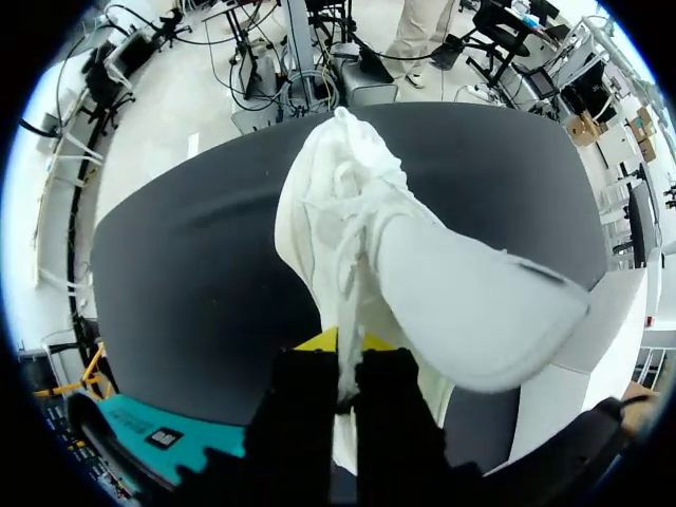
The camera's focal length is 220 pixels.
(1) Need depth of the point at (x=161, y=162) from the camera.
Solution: Estimated at 1.087 m.
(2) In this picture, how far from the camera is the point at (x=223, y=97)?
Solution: Around 1.127 m.
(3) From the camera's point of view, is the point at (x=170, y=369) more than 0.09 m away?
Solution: yes
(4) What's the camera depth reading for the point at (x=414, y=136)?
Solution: 0.265 m, roughly.
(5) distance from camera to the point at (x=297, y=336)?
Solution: Estimated at 0.233 m.
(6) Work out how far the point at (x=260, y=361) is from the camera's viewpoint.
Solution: It's about 0.229 m away.
